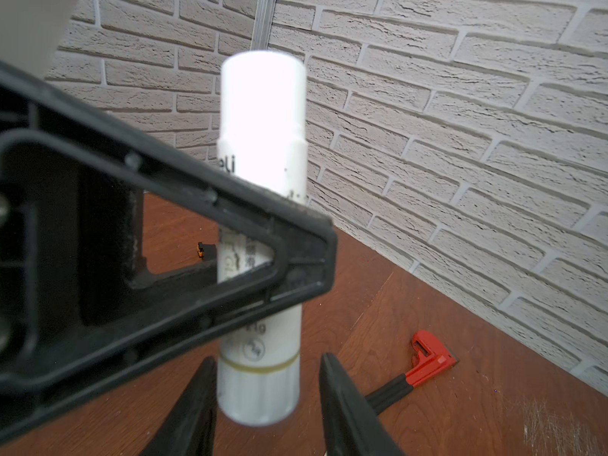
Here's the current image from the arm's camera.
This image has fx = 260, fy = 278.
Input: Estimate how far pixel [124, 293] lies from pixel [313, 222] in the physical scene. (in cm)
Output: 6.7
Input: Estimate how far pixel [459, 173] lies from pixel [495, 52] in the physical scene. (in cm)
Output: 20.0
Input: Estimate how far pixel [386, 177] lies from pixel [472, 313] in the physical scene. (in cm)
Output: 32.4
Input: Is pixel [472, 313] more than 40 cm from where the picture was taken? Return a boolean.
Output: True
